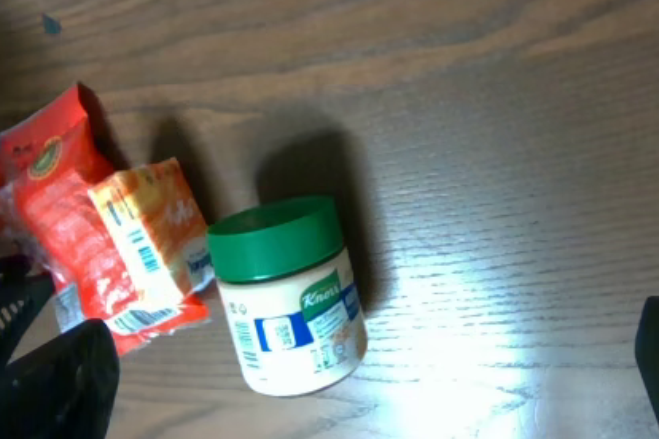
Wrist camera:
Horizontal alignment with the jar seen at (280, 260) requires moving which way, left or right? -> left
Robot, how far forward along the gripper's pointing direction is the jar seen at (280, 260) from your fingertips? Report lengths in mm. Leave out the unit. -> 120
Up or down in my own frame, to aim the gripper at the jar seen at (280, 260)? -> down
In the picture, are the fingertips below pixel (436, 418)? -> no
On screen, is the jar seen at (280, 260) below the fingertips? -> no
